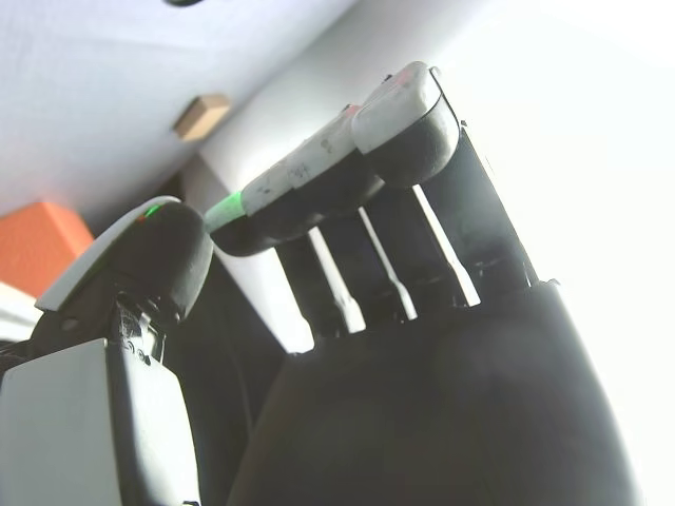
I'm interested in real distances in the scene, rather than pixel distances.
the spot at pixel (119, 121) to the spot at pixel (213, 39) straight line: 4.6 inches.
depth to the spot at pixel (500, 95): 13.0 inches.
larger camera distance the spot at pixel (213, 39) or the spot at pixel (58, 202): The spot at pixel (58, 202).
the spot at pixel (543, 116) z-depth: 12.9 inches.
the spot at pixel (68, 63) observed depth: 8.0 inches.
